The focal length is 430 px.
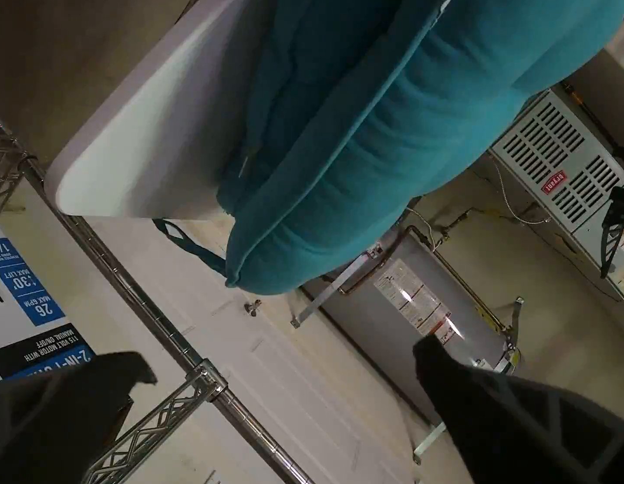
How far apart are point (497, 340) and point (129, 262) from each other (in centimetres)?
177.1

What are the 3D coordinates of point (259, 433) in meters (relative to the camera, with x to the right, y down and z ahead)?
(-0.058, 0.219, 0.471)

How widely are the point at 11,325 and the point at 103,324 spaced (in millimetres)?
806

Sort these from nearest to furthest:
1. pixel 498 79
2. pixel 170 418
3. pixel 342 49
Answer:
1. pixel 498 79
2. pixel 342 49
3. pixel 170 418

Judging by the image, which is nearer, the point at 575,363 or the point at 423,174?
the point at 423,174

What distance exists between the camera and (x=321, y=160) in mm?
286

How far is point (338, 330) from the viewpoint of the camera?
2.318m

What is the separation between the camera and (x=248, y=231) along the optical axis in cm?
35.3

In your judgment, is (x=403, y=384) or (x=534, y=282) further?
(x=534, y=282)

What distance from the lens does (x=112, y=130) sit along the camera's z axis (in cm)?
29.6

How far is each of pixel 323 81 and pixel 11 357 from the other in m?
0.357

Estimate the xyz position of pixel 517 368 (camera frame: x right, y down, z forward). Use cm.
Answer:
(105.7, 64.3, 213.0)

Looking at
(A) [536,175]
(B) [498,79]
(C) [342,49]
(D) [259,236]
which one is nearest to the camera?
(B) [498,79]

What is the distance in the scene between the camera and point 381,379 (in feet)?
7.463

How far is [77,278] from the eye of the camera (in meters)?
1.141

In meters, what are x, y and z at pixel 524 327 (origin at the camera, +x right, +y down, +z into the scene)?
(1.274, 0.503, 2.499)

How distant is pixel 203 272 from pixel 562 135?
159.7cm

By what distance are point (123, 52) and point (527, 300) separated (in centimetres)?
241.9

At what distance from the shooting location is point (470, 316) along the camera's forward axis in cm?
211.8

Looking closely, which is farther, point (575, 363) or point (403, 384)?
point (575, 363)

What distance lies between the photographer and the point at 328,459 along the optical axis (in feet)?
4.858

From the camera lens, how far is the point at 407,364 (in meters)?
2.141

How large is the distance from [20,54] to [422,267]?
6.047 feet
